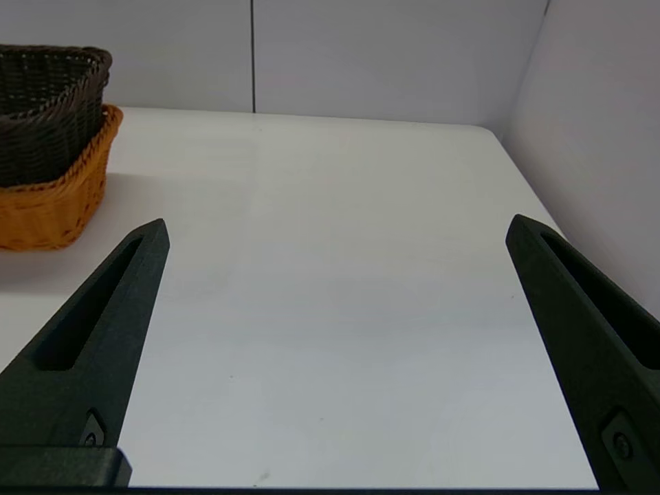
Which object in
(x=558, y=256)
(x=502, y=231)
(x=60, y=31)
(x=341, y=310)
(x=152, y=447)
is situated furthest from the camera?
(x=60, y=31)

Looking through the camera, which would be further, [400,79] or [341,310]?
[400,79]

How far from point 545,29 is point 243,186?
454mm

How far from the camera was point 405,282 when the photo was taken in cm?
39.0

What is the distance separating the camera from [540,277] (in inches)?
4.26

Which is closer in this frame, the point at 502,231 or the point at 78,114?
the point at 78,114

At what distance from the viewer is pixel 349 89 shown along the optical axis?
670mm

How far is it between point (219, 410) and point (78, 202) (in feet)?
0.76

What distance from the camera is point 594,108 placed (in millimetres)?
504

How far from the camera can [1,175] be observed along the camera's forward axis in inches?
13.27

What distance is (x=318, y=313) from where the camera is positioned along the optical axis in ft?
1.16

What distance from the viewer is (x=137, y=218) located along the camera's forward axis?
435 millimetres

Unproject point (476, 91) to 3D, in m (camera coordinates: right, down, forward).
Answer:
(0.216, -0.231, 0.676)

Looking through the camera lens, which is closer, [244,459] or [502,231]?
[244,459]

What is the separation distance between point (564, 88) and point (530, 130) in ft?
0.27

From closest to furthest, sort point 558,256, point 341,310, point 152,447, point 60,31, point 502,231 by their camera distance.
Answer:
point 558,256 → point 152,447 → point 341,310 → point 502,231 → point 60,31

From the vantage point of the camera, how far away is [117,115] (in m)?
0.44

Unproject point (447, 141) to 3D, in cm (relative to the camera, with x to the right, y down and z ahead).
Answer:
(16.0, -14.5, 62.4)

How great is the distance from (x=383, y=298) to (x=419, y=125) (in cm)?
37.6

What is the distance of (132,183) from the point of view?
0.49 metres

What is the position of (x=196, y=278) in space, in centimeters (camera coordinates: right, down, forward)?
(-11.5, 2.7, 37.4)

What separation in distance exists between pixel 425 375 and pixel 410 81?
0.48 metres
